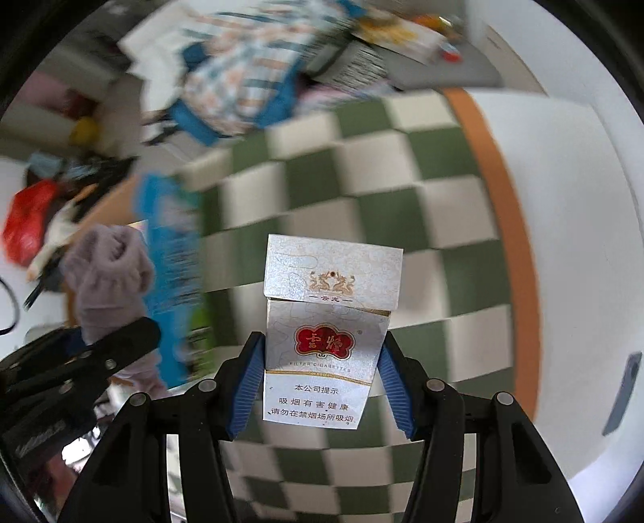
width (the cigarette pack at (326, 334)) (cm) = 5.1
